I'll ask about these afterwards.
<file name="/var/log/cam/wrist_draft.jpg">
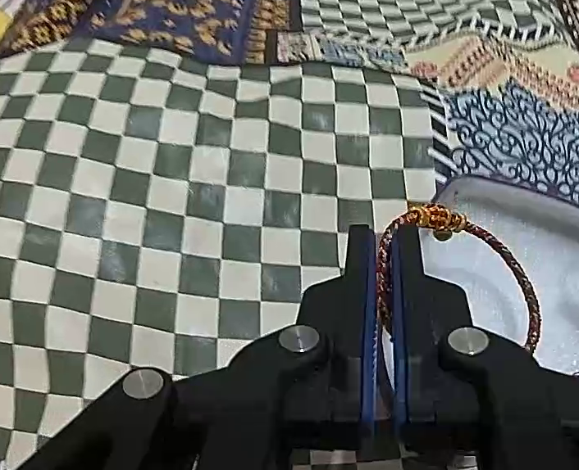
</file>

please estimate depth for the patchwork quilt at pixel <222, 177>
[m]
0.19 m.
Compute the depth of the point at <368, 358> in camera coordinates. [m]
0.08 m.
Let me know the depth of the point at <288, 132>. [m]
0.21 m.
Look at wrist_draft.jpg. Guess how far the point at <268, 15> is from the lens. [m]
0.29 m.
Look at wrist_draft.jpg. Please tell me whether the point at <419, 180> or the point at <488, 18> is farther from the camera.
The point at <488, 18>.
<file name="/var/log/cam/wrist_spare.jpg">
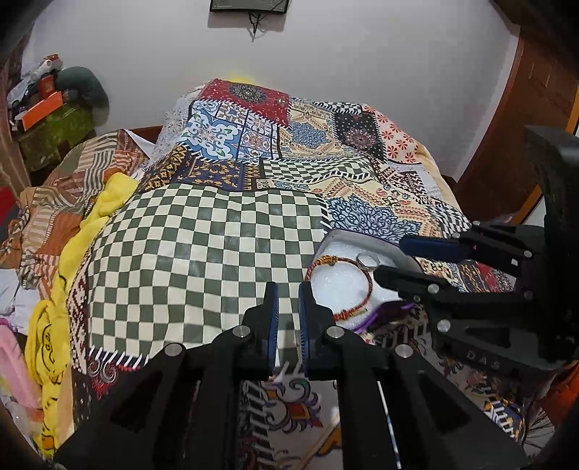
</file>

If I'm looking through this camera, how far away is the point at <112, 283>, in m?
0.15 m.
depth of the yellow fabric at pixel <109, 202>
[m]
0.31 m.
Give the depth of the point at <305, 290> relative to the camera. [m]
0.11 m.
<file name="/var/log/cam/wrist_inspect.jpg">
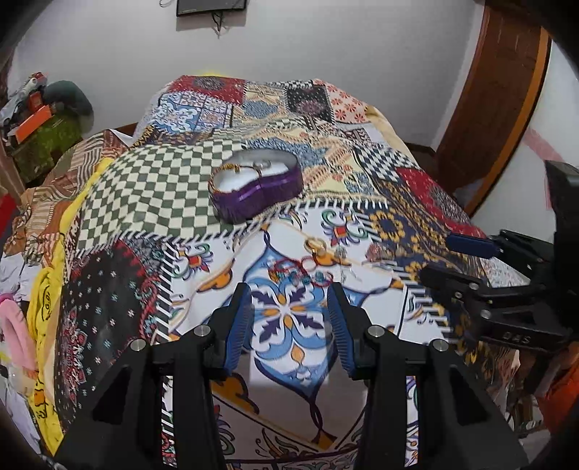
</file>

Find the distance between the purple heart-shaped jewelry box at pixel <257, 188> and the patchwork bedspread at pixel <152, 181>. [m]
0.15 m.
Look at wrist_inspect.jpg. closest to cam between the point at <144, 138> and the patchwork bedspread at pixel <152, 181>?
The patchwork bedspread at pixel <152, 181>.
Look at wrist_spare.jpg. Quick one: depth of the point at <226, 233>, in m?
0.20 m.
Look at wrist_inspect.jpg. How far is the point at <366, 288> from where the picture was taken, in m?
0.16 m.
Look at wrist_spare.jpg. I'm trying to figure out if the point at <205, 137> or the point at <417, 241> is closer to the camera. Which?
The point at <417, 241>.
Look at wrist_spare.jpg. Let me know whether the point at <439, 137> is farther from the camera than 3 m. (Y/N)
N.
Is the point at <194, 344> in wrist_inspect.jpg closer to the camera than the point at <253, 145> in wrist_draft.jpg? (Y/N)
Y.
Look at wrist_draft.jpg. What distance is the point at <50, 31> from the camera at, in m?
0.24 m.
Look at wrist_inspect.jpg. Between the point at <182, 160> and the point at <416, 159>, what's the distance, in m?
2.07 m.
